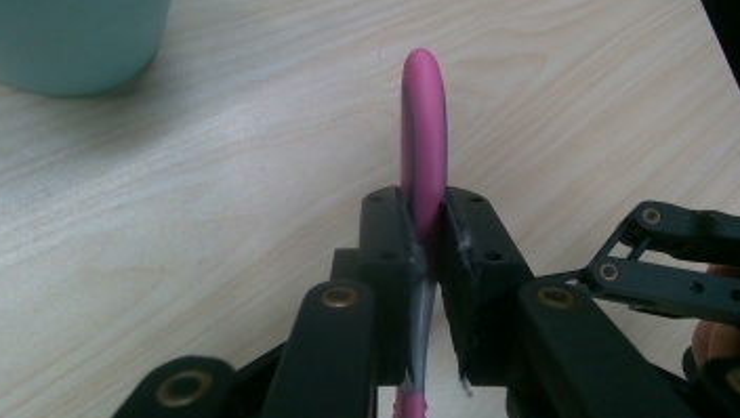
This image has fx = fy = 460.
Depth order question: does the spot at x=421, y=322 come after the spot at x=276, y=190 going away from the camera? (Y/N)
N
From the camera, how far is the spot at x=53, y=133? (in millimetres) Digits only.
167
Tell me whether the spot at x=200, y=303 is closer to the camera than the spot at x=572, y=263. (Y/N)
Y
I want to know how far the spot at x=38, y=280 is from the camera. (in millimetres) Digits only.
161
